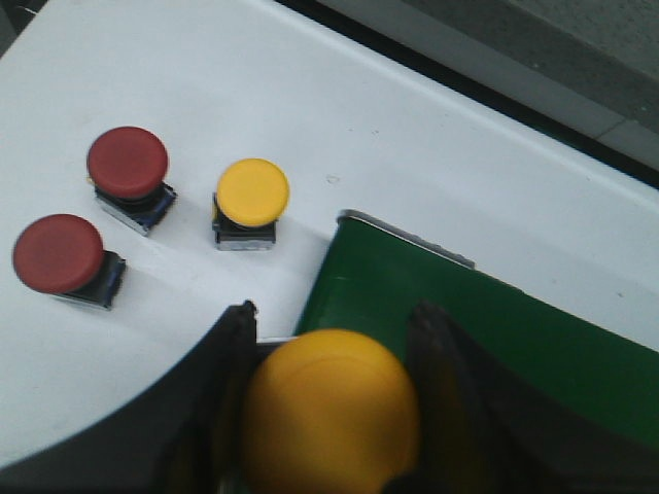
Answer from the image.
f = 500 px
depth of the red button at (58,251): 9.3 inches.
depth of the yellow button at (252,187): 10.5 inches.
the yellow button at (252,187) width: 1.5 inches.
